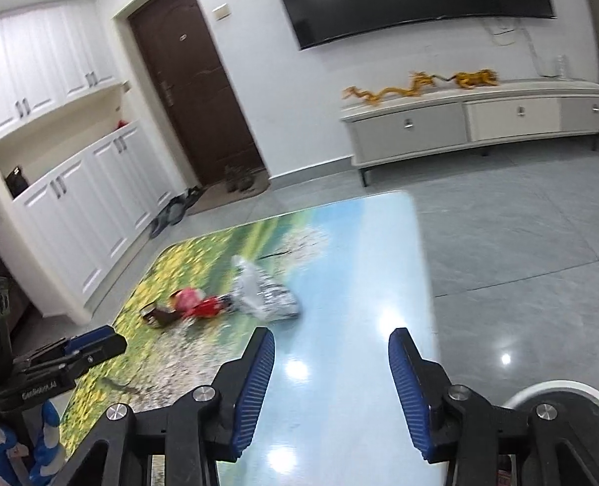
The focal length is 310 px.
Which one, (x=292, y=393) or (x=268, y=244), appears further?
(x=268, y=244)

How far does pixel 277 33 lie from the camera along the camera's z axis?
1.46 metres

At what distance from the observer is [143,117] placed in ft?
7.58

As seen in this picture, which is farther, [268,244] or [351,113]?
[351,113]

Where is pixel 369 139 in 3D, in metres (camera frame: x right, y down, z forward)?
(0.345, -0.532, 1.467)

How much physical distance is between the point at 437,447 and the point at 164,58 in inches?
118.15

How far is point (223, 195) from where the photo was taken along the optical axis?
2415 millimetres

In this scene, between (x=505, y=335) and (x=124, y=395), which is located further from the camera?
(x=505, y=335)

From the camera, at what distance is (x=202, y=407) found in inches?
2.79

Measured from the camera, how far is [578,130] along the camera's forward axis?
1.10 meters

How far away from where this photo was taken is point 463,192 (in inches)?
49.78

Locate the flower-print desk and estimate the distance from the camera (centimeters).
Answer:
(361, 409), 23.8 centimeters

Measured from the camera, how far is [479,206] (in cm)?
114.8

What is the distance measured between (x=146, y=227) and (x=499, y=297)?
2.44 m

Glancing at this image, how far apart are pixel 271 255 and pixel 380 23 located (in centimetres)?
149.8

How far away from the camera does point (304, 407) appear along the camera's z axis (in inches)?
10.25

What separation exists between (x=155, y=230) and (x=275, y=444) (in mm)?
2399

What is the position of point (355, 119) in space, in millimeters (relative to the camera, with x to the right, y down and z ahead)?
(267, -617, 1414)
